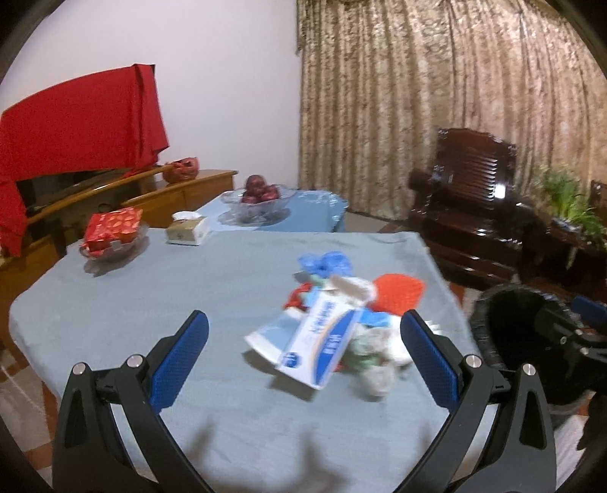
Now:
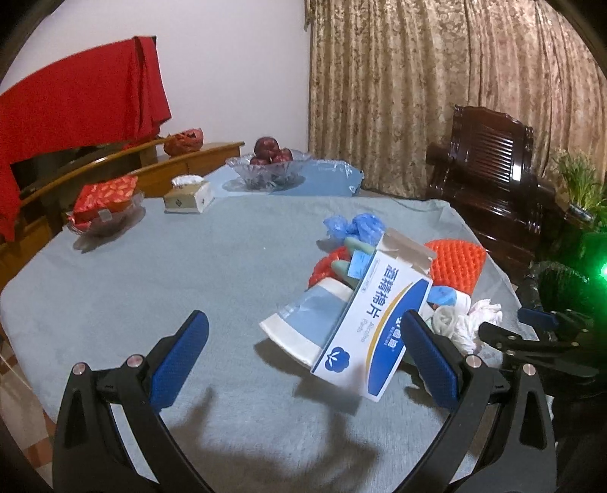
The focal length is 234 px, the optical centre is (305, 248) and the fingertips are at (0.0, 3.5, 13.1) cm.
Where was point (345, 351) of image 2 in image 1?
[299, 355]
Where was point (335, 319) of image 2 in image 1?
[292, 334]
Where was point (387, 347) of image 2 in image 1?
[325, 353]
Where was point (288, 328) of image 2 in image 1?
[264, 341]
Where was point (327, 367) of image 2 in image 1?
[288, 365]
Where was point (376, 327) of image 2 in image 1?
[318, 341]
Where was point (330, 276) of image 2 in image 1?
[296, 304]
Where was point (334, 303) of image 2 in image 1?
[293, 324]
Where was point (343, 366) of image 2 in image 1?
[298, 365]
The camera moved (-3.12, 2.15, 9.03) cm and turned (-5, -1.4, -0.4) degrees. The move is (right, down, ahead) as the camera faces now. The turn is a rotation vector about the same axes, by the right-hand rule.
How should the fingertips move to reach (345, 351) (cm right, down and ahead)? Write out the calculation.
Match in image 1: (299, 355)
Lens distortion: too large to triangulate
Estimated depth ~ 14.8 cm
Right of the camera ~ 2.8 cm
Down from the camera ~ 7.0 cm
From the fingertips = (right, down, depth) - fingertips = (2.8, 7.0, 14.8) - (0.0, 3.5, 13.1) = (2.8, 3.5, 1.7) cm
Between the fingers? no
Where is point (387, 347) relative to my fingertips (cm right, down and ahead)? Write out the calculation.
Match in image 1: (325, 353)
Lens distortion: too large to triangulate
Estimated depth ~ 14.6 cm
Right of the camera ~ 5.7 cm
Down from the camera ~ 6.9 cm
From the fingertips = (right, down, depth) - fingertips = (5.7, 6.9, 14.6) - (0.0, 3.5, 13.1) = (5.7, 3.4, 1.5) cm
Between the fingers? no
